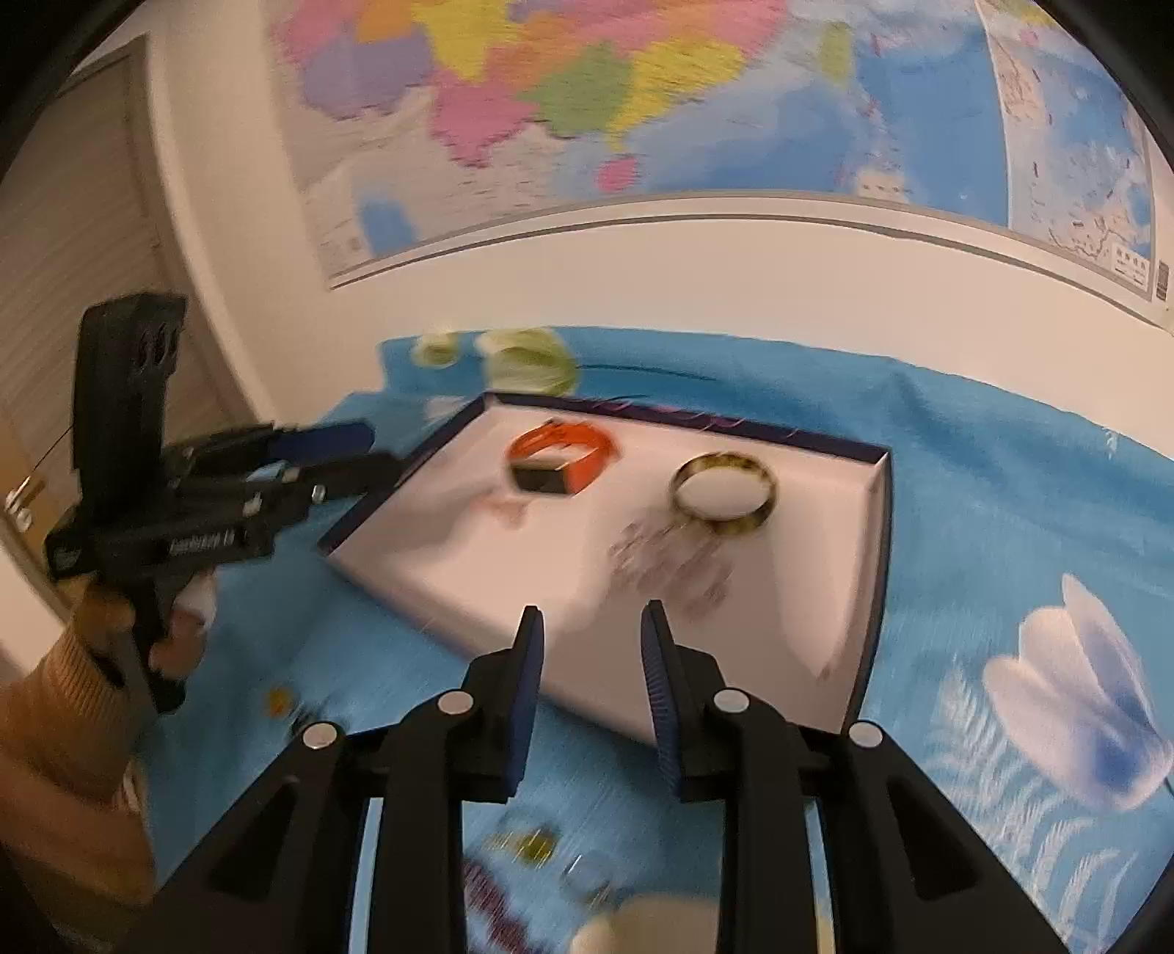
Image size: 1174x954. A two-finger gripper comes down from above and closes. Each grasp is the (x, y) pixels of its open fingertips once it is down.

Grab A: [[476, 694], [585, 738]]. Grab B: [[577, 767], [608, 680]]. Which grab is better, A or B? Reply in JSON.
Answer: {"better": "B", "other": "finger_hits_object"}

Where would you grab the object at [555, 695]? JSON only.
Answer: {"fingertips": [[584, 753], [610, 696]]}

